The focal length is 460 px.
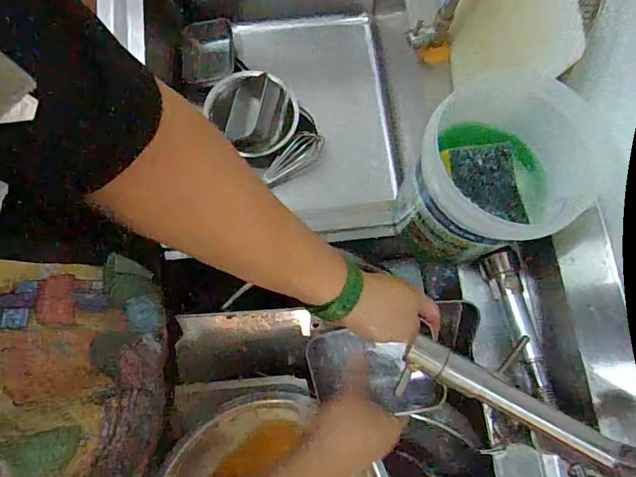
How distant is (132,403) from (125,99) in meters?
0.195

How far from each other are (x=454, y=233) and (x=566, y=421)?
19.5 cm

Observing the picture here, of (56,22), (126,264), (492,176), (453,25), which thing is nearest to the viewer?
(56,22)

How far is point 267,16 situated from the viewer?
961 mm

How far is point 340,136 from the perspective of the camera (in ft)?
3.232

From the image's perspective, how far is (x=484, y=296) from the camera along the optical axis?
2.039 feet

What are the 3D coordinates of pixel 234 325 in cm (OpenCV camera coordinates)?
(-10.9, 11.3, 60.1)

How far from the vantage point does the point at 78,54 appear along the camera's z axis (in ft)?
0.899

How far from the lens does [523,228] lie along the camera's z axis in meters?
0.424

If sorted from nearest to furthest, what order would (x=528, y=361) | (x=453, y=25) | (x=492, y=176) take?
(x=492, y=176)
(x=528, y=361)
(x=453, y=25)

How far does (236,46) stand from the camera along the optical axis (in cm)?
97.5

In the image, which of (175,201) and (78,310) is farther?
(175,201)

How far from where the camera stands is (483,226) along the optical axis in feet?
1.423

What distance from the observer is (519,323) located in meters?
0.568

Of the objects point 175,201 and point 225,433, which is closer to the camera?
point 175,201

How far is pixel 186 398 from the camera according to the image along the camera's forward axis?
0.563 metres

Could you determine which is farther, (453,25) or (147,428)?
(453,25)

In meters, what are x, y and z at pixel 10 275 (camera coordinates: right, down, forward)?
(-0.149, 0.018, 0.224)

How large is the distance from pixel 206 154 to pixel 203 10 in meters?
0.720

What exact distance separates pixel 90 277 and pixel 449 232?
0.340m

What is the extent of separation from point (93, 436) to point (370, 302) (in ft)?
0.836

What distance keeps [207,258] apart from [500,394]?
262mm

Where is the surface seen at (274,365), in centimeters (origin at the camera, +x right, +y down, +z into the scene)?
(-5.8, 16.8, 61.2)
